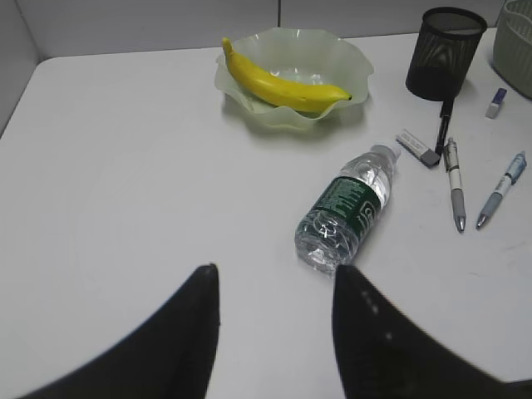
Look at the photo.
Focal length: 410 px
1. Suppose the picture is drawn on a screen starting at its bottom row. Which shows up first, the bottle located at (331, 232) or the banana located at (279, 91)?
(A) the bottle
(B) the banana
(A)
2. Suppose a camera move to centre the basket located at (512, 47) is too small. Which side of centre will the basket located at (512, 47) still be on, left or right?
(A) right
(B) left
(A)
